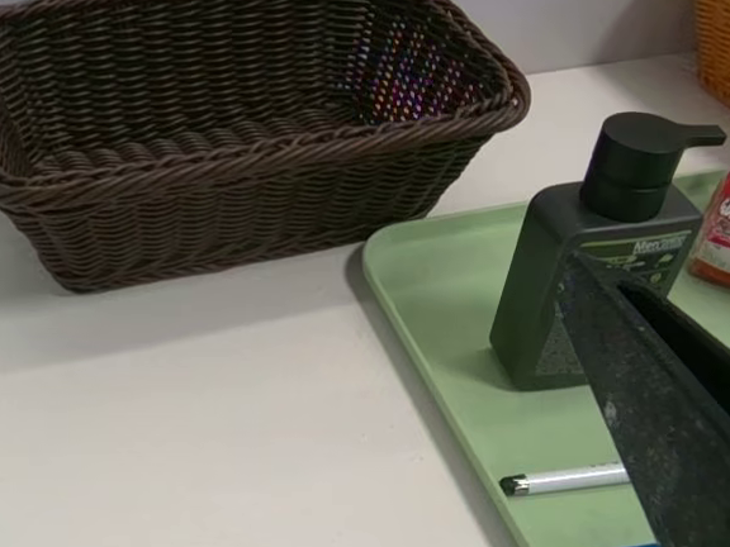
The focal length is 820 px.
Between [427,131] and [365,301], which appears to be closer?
[427,131]

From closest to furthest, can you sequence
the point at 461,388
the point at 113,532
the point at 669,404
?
the point at 669,404 → the point at 113,532 → the point at 461,388

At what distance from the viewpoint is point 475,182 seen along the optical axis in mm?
561

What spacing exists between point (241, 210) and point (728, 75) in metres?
0.402

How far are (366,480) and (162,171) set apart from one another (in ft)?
0.552

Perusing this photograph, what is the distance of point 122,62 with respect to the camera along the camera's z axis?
51.4 cm

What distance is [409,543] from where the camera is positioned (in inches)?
13.87

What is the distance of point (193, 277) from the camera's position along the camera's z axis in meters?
0.460

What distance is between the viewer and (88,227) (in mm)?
387

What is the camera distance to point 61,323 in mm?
423

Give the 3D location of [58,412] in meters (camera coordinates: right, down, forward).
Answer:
(-0.149, 0.068, 0.379)

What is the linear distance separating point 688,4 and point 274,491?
52.9 centimetres

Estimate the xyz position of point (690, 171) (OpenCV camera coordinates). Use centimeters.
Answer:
(20.5, -6.6, 58.8)

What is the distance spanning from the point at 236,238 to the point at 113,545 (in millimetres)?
181

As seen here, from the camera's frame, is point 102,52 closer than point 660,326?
No

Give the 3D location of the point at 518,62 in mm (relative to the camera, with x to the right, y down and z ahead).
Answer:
(113, -161, 667)

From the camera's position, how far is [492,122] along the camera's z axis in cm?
42.9

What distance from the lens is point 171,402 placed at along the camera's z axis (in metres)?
0.393

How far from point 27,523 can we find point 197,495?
0.076 meters

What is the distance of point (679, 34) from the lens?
0.712 meters

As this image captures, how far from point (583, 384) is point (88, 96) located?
344 millimetres

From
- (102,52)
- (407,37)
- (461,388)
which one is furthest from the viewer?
(407,37)

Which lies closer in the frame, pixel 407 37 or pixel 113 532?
pixel 113 532
